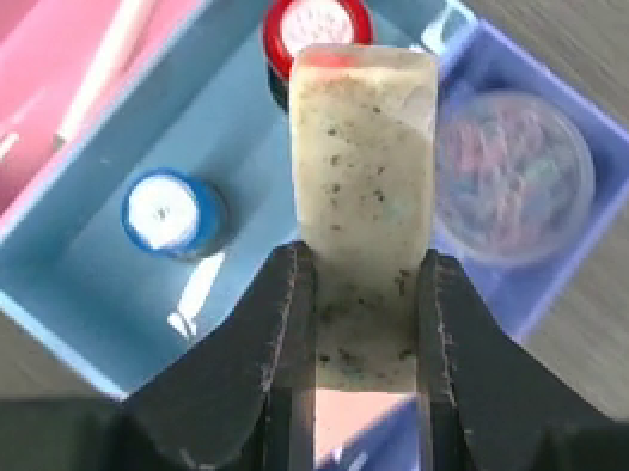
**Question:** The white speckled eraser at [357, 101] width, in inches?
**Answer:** I'd say 0.7 in.

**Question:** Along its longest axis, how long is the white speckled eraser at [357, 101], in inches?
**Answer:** 2.1 in end to end.

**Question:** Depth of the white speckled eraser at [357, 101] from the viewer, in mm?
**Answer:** That's 127 mm.

